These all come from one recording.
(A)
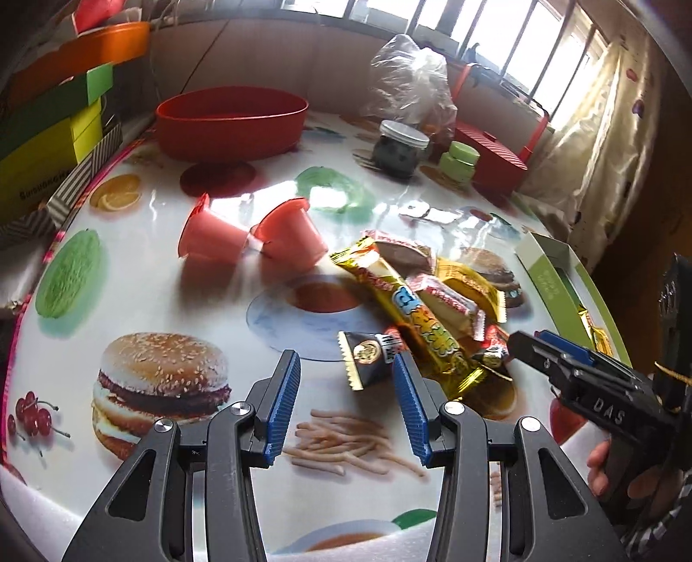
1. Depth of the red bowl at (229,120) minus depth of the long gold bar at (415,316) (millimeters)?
50 millimeters
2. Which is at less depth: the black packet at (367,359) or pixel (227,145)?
the black packet at (367,359)
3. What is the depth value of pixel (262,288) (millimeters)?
175 millimeters
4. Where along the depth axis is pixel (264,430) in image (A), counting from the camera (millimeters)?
71 millimeters
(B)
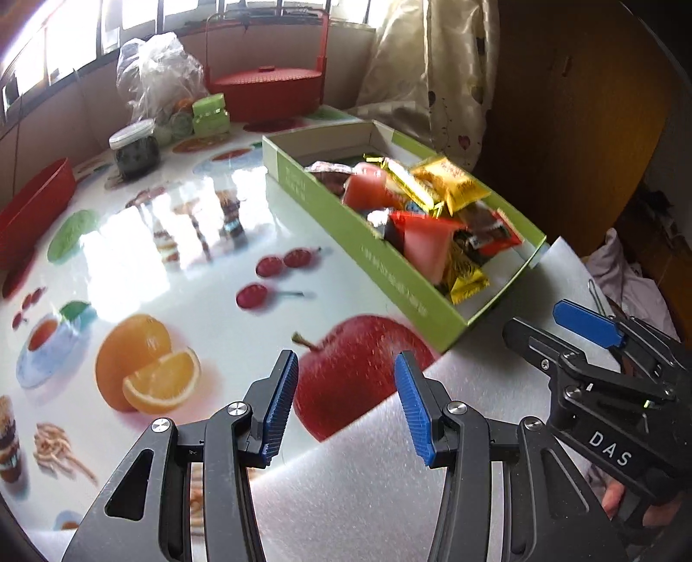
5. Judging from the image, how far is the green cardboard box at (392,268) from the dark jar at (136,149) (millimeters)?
349 millimeters
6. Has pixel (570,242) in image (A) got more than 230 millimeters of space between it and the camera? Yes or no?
yes
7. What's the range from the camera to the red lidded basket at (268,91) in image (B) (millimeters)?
325 millimeters
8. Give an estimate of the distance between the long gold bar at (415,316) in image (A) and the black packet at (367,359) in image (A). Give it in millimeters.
48 millimeters
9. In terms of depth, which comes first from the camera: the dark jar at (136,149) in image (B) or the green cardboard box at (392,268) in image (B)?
the green cardboard box
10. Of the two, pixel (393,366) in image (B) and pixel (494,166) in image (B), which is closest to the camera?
pixel (393,366) in image (B)
